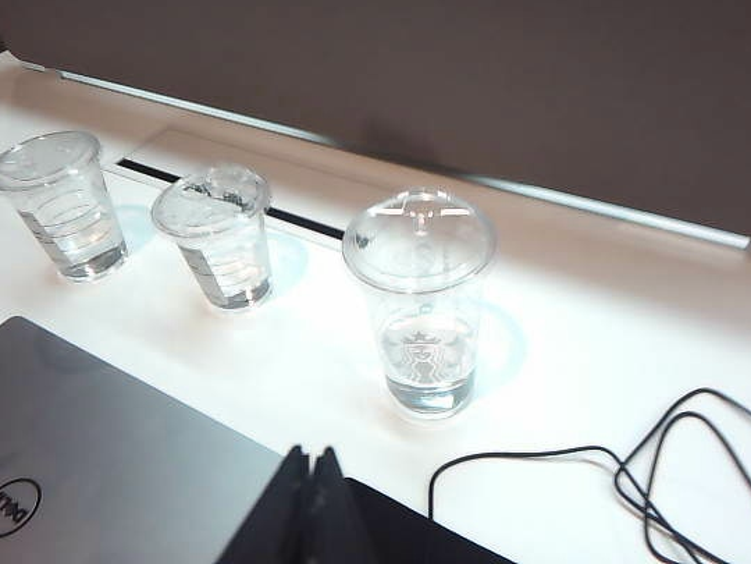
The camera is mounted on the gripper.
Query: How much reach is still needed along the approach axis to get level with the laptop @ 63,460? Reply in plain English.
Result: Only counting the approach direction, the laptop @ 63,460 is forward of the fingertip plane by 8.8 in.
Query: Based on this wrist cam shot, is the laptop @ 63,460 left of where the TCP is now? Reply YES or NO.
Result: YES.
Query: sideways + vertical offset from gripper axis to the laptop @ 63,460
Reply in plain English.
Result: The sideways and vertical offset from the gripper's axis to the laptop @ 63,460 is 8.3 in left and 11.2 in down.
